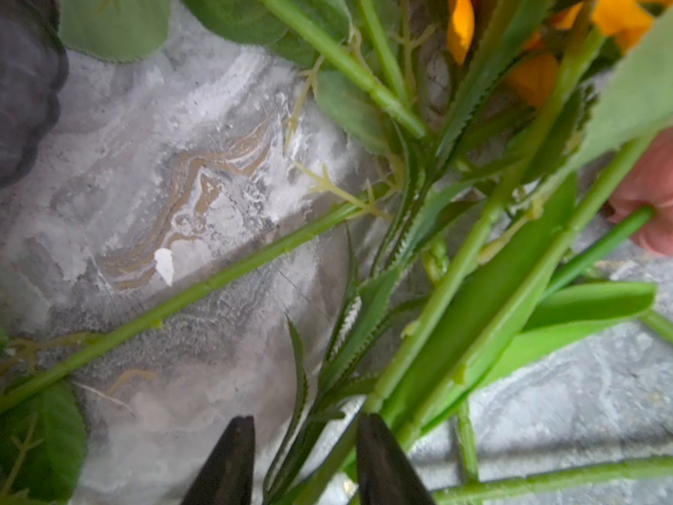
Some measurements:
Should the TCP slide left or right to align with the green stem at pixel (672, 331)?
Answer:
right
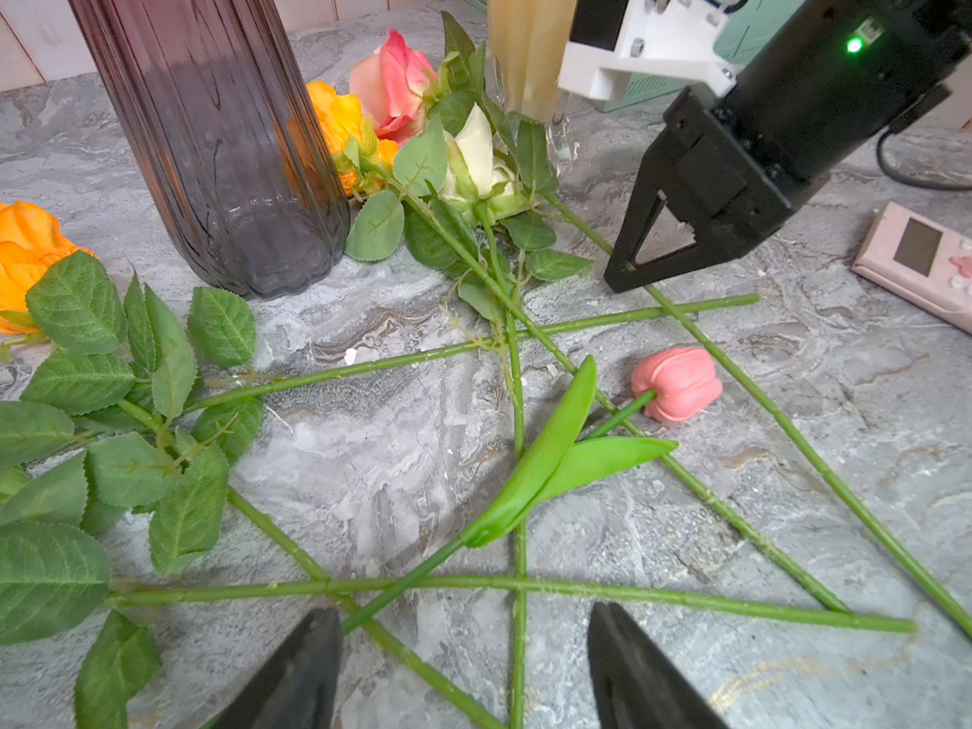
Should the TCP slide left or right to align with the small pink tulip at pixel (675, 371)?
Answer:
right
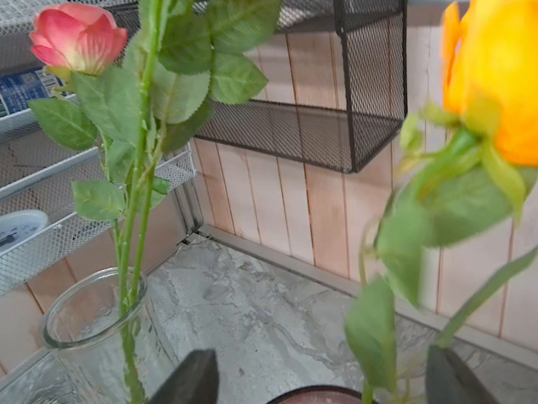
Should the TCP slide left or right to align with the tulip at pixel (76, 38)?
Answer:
left
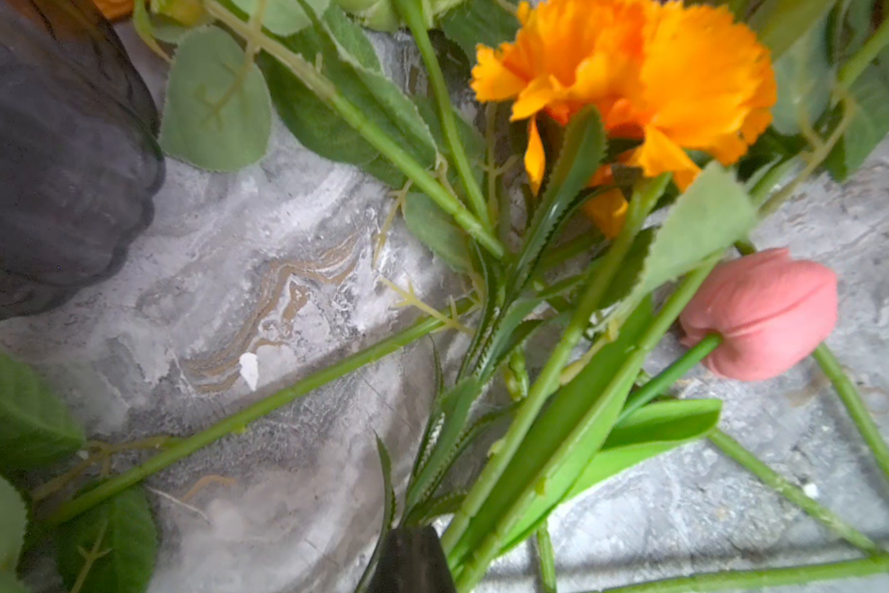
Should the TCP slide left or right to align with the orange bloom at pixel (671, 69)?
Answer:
right
